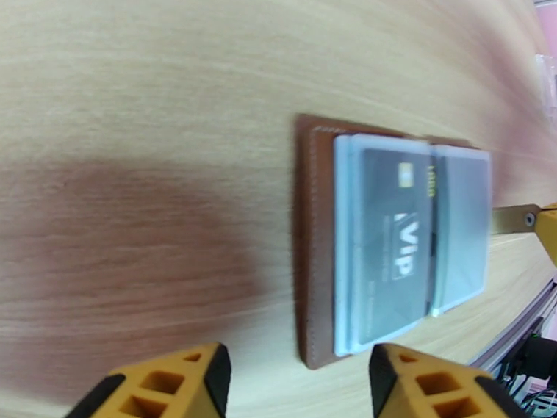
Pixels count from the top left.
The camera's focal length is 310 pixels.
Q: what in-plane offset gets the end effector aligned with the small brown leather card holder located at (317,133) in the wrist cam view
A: Right by 0.6cm, then up by 5.5cm.
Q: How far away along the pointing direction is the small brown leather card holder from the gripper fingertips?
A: ~6.0cm.
